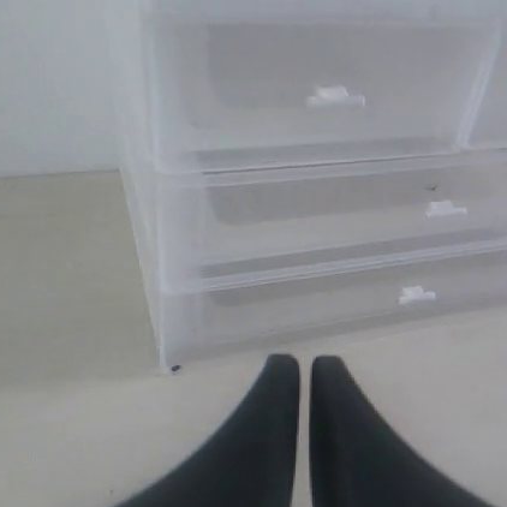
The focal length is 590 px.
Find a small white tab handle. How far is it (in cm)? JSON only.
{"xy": [324, 96], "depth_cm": 30.6}
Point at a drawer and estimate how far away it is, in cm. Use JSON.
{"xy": [250, 95], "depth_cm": 29.1}
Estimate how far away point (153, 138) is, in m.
0.292
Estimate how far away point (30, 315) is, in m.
0.425
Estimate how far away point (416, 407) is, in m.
0.396
